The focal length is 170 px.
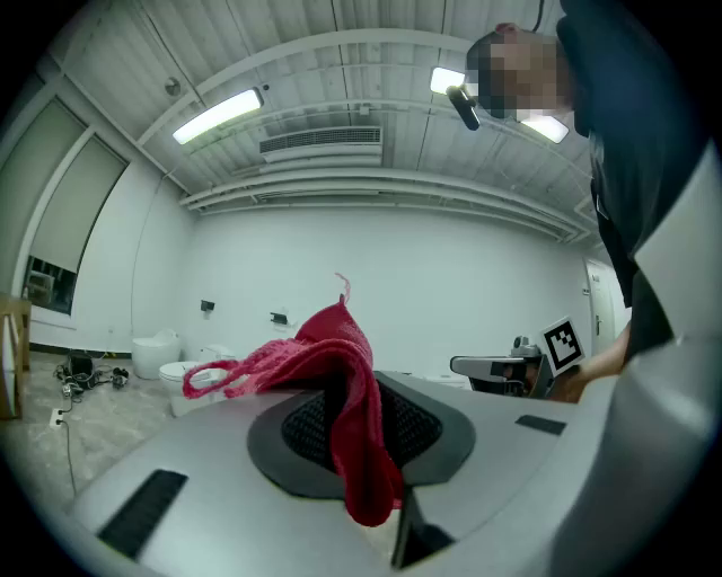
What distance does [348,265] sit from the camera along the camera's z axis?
1.741m

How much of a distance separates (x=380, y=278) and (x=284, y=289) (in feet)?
3.336

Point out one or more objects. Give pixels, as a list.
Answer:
- cloth (359, 389)

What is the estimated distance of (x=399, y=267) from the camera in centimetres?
168.4

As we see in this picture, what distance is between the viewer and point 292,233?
6.234 feet

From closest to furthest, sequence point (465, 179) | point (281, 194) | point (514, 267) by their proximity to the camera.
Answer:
point (465, 179) < point (514, 267) < point (281, 194)

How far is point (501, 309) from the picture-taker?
1478 mm

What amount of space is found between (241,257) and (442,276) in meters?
2.358

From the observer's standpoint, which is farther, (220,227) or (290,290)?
(220,227)

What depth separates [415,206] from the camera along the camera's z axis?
1724 millimetres

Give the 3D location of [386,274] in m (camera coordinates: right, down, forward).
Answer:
(0.297, -0.143, 1.680)

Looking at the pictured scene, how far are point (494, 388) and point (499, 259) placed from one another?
206.5 centimetres

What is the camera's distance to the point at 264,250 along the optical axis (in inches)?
74.36

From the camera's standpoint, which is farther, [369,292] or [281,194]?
[281,194]

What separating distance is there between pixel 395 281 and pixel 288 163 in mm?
1670

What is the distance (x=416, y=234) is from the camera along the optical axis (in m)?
1.752

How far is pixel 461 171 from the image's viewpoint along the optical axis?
60.22 inches

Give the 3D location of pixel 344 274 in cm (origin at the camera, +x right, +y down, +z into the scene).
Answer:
(-12.3, -14.5, 172.1)
